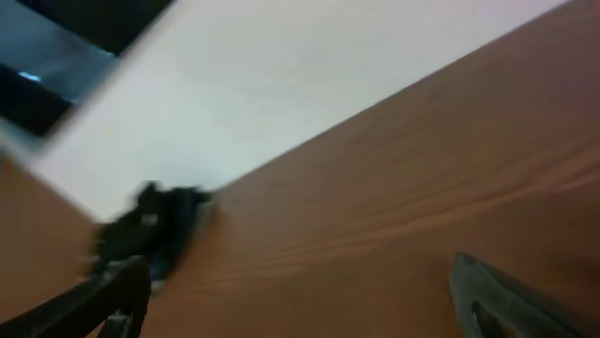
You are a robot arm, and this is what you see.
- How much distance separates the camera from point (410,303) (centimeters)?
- 25.1 centimeters
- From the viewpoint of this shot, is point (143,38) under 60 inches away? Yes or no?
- Yes
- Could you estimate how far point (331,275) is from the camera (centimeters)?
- 32.7 centimeters
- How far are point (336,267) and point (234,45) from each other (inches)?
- 17.4 inches
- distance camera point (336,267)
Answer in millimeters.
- 333 millimeters
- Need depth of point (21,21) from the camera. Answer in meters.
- 0.667 meters
